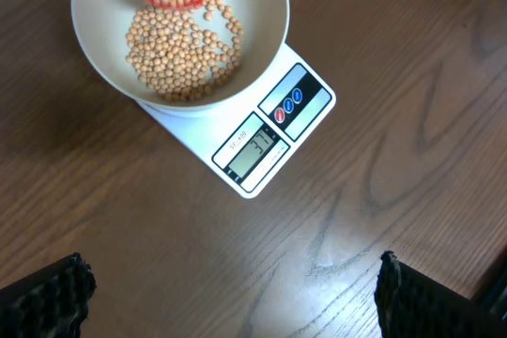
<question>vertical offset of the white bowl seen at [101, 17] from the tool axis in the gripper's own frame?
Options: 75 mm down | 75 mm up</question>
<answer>75 mm up</answer>
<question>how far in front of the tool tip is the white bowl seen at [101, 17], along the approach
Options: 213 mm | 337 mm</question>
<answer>213 mm</answer>
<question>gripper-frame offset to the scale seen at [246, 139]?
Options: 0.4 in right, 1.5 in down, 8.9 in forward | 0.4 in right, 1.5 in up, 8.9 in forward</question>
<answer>0.4 in right, 1.5 in down, 8.9 in forward</answer>
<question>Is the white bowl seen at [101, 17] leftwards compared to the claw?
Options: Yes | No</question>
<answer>Yes</answer>
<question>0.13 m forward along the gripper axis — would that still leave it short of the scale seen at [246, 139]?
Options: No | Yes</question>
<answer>Yes</answer>
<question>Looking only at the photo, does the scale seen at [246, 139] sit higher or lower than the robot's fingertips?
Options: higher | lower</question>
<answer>higher</answer>
